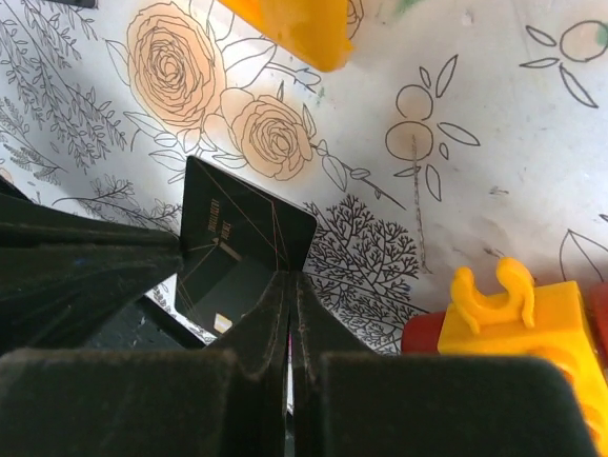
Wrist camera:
Check: pixel (369, 186) nearer than 9cm to camera?
Answer: No
Tell me how far it is between pixel (49, 151) and pixel (256, 171). Give it in cm.
Answer: 11.1cm
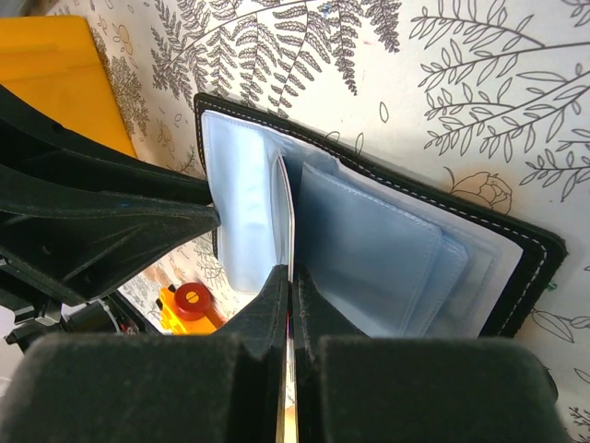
Check: pixel (176, 44) nearer than 40cm to camera?
Answer: Yes
Tell me how far it is between pixel (442, 92) and pixel (259, 50). Give it in cm.
Answer: 7.5cm
